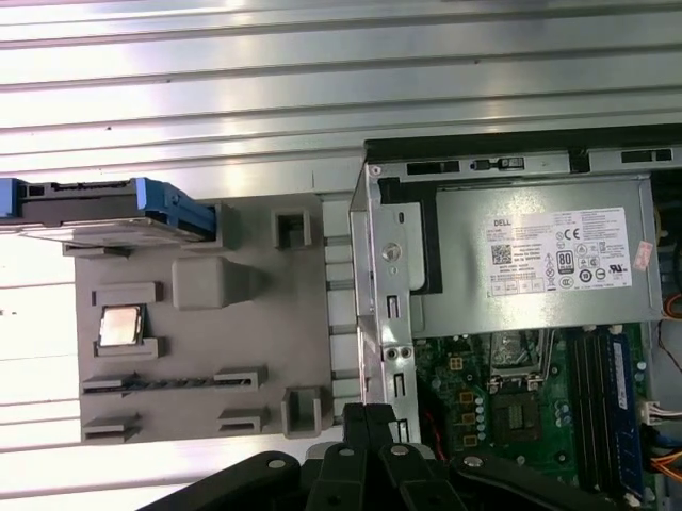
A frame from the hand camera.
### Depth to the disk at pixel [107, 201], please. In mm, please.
Approx. 222 millimeters

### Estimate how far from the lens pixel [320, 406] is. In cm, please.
Approx. 33.0 centimeters

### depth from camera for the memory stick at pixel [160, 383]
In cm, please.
Approx. 35.3 centimeters

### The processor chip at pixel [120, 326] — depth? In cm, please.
Approx. 35.6 centimeters

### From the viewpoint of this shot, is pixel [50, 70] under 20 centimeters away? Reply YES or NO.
NO

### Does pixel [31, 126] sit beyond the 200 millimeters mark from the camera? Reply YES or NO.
YES

